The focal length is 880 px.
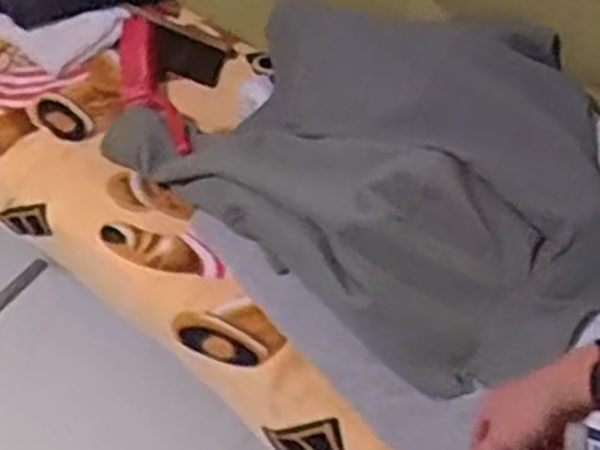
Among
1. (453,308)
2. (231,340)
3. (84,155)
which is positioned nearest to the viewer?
(453,308)

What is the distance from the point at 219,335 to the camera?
1.220 m

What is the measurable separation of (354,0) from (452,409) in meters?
0.706

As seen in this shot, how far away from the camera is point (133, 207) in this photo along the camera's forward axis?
1340mm

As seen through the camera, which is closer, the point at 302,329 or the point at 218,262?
the point at 302,329

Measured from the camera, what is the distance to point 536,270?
109.0 cm

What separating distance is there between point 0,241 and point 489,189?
974 mm

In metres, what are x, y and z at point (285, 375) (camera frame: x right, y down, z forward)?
(-0.017, 0.198, 1.184)

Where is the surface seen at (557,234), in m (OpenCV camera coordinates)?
(0.330, 0.013, 1.101)

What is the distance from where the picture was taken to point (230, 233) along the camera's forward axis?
1204 mm

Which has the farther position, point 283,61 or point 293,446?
point 283,61

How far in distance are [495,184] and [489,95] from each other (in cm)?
12.6

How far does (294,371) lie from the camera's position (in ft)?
3.867

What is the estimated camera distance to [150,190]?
1348mm

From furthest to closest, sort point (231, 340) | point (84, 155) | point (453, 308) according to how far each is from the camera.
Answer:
point (84, 155) → point (231, 340) → point (453, 308)

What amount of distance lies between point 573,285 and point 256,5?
2.440 feet

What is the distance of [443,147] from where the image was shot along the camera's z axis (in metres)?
1.132

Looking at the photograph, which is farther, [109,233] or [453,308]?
[109,233]

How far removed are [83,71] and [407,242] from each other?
70.0cm

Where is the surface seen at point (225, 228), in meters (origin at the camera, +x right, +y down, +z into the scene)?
(-0.098, 0.004, 1.207)

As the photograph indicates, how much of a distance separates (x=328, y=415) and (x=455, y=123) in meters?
0.414

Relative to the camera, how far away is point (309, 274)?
1100 mm

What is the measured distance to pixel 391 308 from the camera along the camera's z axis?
1.069 meters
